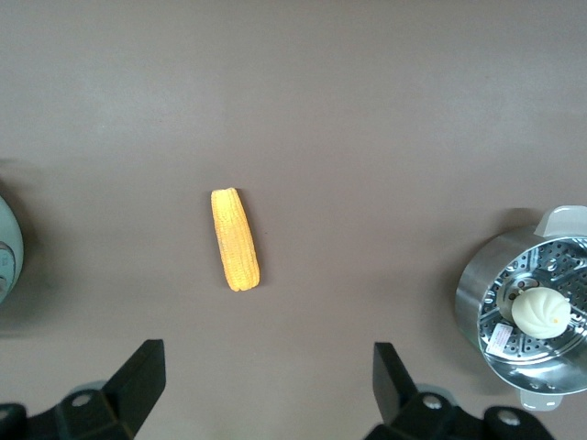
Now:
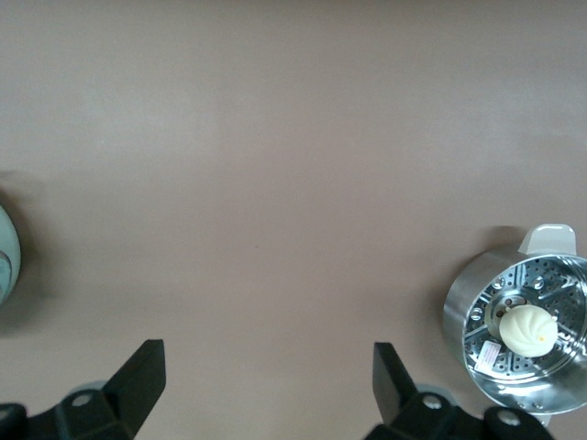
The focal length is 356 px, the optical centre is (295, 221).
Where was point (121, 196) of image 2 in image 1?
[125, 184]
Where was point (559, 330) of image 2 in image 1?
[572, 311]
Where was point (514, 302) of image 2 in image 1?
[526, 285]
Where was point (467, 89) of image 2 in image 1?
[483, 66]
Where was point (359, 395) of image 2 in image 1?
[371, 379]
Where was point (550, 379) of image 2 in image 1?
[562, 359]
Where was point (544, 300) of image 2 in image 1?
[556, 282]
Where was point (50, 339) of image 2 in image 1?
[58, 331]
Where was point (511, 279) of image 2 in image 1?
[524, 261]
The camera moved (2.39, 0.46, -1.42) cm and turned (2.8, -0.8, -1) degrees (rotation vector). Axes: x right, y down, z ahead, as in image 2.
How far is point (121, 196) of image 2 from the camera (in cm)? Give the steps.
In image 1: (125, 184)
Lens distortion: small
With the camera's turn undone = (125, 184) rotated by (-2.8, 0.8, 1) degrees = (132, 199)
Disparity in x = 132 - 121 = 11 px
Pixels from centre = 132 - 295 = -163 px
Depth = (focal length * move right - pixels from centre * move ahead) / disparity = (356 * 2.39 - (-163) * (-1.42)) / 11 = (850.84 - 231.46) / 11 = 619.38 / 11 = 56.3 cm
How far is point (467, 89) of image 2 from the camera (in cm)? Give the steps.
In image 1: (483, 66)
Lens distortion: small
With the camera's turn undone = (483, 66) rotated by (-2.8, 0.8, 1) degrees = (488, 88)
Disparity in x = 488 - 467 = 21 px
Pixels from centre = 488 - 295 = 193 px
Depth = (focal length * move right - pixels from centre * move ahead) / disparity = (356 * 2.39 - 193 * (-1.42)) / 21 = (850.84 - (-274.06)) / 21 = 1124.9 / 21 = 53.6 cm
